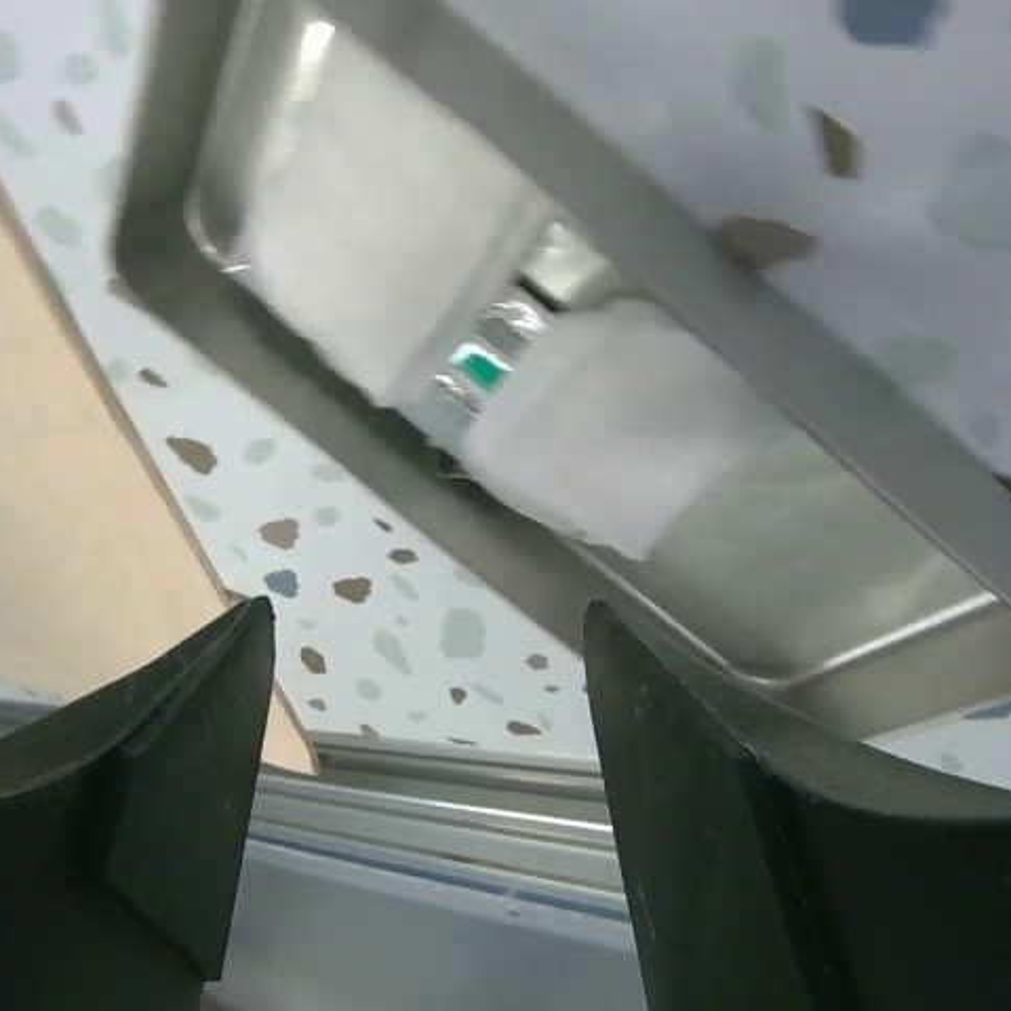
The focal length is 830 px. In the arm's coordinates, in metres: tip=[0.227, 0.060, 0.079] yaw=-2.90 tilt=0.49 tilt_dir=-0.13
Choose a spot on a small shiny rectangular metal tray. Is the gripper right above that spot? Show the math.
Small shiny rectangular metal tray: pixel (894, 609)
Spot straight below the gripper: (553, 435)
Offset right in the image ≈ 0.083 m
Offset up in the image ≈ -0.027 m
Image right, in the arm's axes = (cos(yaw), sin(yaw)) = (cos(-2.90), sin(-2.90)) = (-0.971, -0.239)
Image up, in the arm's axes = (-sin(yaw), cos(yaw)) = (0.239, -0.971)
Move = offset right · image right + offset up · image up = 0.083 · (-0.971, -0.239) + (-0.027) · (0.239, -0.971) = (-0.087, 0.006) m
New position = tip + move = (0.227, 0.060) + (-0.087, 0.006) = (0.140, 0.066) m
Length of the move = √((-0.087)² + 0.006²) = 0.087 m
Lined up (within 0.02 m)? 0.087 ≥ 0.02, so no
